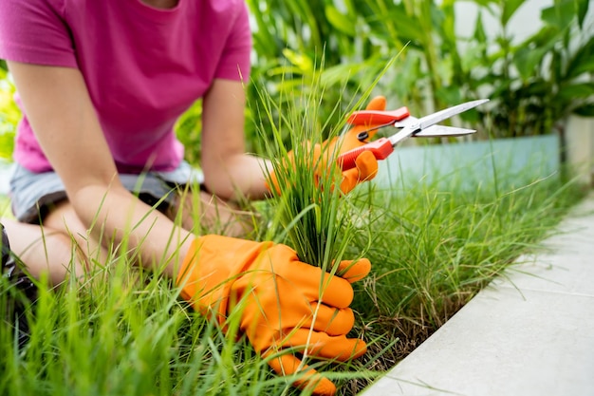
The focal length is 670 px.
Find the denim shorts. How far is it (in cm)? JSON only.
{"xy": [54, 190], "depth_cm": 106.4}
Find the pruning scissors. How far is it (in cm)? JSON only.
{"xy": [404, 129], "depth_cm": 84.5}
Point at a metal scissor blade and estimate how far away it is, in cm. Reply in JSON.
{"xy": [448, 113], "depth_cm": 82.3}
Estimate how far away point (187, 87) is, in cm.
113.7
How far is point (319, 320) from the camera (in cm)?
72.6
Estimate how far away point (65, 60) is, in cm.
94.4
